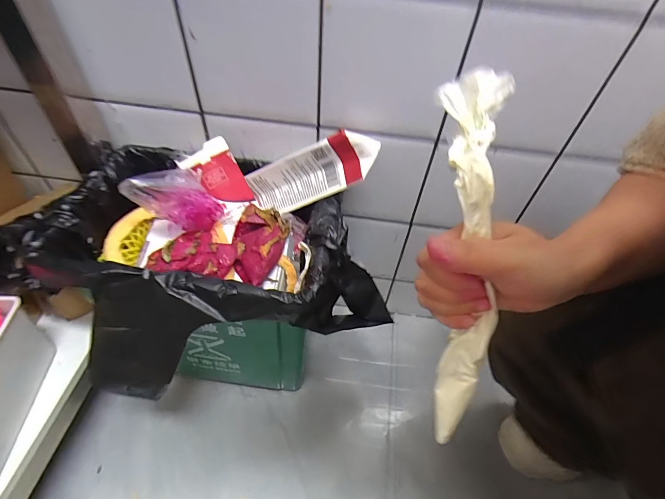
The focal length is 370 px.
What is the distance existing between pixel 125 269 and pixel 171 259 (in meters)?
0.05

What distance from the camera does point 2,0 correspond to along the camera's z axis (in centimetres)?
34.1

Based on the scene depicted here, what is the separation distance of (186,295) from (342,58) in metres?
0.29

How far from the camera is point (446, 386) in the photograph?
0.905ft

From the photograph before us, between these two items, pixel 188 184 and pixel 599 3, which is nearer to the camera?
pixel 599 3

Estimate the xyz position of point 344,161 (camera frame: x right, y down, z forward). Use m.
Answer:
(0.015, -0.108, 0.447)

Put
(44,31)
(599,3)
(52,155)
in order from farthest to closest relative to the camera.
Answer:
(52,155)
(44,31)
(599,3)

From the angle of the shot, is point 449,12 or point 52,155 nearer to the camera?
point 449,12

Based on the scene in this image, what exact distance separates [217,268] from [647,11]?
0.49 meters

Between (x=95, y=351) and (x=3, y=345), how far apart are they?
0.442 feet

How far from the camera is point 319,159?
45.9 centimetres

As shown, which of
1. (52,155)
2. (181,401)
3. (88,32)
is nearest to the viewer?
(88,32)

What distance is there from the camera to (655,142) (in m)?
0.31

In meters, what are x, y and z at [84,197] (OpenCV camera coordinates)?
(-0.302, -0.064, 0.445)

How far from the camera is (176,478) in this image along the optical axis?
1.816ft

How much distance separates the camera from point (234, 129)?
18.77 inches

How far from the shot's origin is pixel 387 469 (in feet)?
1.92

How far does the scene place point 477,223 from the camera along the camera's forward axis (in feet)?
0.73

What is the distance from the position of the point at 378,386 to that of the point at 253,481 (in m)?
0.25

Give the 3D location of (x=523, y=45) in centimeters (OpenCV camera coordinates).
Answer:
(19.1, -20.4, 36.5)

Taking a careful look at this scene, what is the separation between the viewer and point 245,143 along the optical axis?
0.50m

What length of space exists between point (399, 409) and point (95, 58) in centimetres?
67.7

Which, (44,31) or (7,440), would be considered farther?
(7,440)
